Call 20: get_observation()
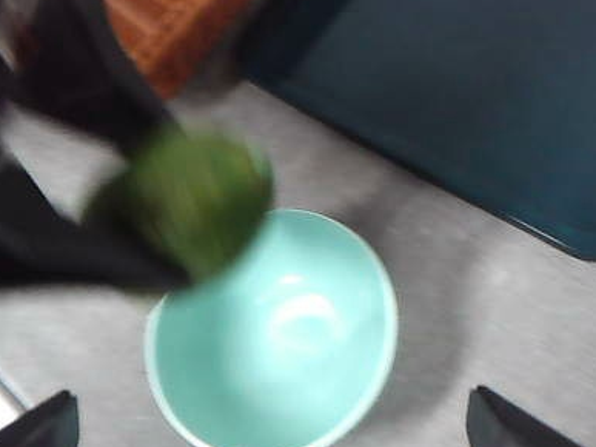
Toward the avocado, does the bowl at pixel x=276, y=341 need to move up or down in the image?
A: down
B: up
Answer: B: up
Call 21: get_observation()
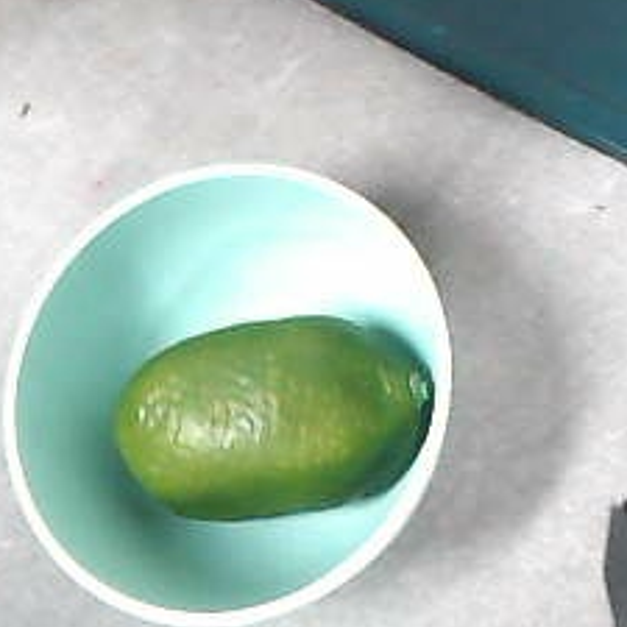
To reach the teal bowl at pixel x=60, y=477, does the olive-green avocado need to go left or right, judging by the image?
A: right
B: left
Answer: B: left
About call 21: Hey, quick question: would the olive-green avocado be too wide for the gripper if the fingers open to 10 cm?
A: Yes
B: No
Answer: B: No
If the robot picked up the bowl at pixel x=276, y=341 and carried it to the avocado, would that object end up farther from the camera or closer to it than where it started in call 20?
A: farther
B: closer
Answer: B: closer
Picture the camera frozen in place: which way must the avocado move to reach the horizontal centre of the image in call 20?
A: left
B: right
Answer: B: right
